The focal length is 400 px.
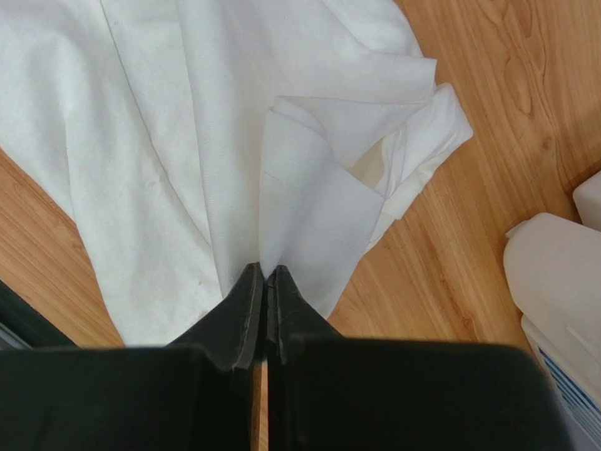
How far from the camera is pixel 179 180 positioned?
249mm

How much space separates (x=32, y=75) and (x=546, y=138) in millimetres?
346

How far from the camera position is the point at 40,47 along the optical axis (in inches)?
7.99

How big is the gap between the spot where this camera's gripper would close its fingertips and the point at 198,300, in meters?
0.143

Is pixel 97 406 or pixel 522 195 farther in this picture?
pixel 522 195

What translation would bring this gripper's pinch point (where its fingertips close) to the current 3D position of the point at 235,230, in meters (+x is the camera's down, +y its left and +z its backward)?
(-0.015, 0.010, -0.003)

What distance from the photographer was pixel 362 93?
25.2 cm

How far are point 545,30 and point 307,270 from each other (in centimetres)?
24.8

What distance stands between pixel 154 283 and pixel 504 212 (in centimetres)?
27.2

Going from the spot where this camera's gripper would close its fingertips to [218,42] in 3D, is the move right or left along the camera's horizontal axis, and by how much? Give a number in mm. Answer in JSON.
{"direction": "left", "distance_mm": 30}

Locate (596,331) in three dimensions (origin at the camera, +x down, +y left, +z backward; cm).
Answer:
(6.2, -17.3, -25.2)

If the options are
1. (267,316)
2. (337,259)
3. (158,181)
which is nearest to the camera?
(267,316)

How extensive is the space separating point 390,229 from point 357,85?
112mm

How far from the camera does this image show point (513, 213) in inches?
13.18

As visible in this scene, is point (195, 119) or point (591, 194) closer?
point (195, 119)

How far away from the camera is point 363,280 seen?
12.70 inches

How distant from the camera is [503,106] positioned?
295 millimetres

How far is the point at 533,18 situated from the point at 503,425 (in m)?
0.316

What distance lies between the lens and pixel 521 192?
1.079ft

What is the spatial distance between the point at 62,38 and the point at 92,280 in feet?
0.496

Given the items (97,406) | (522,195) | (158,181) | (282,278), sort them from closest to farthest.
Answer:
(97,406) < (282,278) < (158,181) < (522,195)

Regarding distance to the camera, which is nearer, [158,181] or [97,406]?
[97,406]

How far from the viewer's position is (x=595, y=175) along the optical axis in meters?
0.316

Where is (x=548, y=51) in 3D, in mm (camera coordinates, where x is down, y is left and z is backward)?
(-118, -167, -287)

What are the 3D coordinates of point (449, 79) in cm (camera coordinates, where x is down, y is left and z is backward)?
(-9.6, -9.8, -27.6)

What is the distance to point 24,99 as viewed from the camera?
0.686 feet

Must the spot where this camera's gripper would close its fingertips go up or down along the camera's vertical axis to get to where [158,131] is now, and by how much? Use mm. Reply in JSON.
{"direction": "up", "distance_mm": 73}
